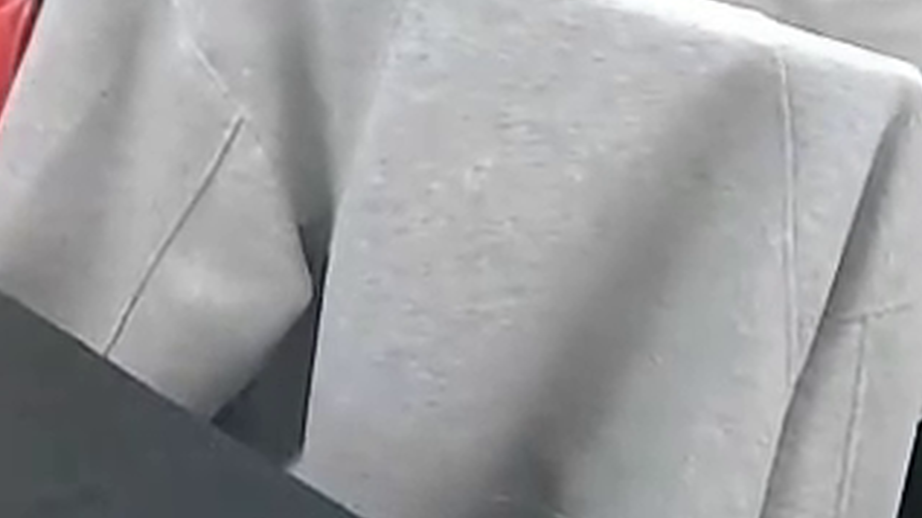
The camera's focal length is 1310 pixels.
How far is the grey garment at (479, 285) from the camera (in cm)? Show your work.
True size ≈ 49.3 cm
Endpoints: (9, 107), (909, 449)
Size in the image = √((909 - 9)² + (449 - 107)²) = 963 px
Depth = focal length × true size / size in the image = 1310 × 49.3 / 963 = 67.1 cm
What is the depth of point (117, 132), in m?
0.699
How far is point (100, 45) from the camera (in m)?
0.683
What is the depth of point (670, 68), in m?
0.575
